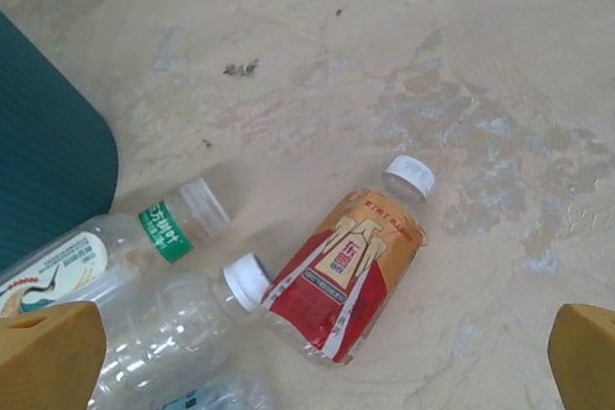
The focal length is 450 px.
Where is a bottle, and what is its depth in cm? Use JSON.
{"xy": [329, 294], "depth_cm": 24.0}
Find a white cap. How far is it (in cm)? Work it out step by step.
Position in the image: (246, 276)
Endpoints: (232, 292), (264, 273)
Size in the image = sqrt((264 - 232)^2 + (292 - 273)^2) = 37 px
Real size: about 2.2 cm
Distance from the camera = focal length * real size / size in the image = 450 * 2.2 / 37 = 26.8 cm
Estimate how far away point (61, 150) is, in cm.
30.0
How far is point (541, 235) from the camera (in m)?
0.29
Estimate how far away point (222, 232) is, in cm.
32.9
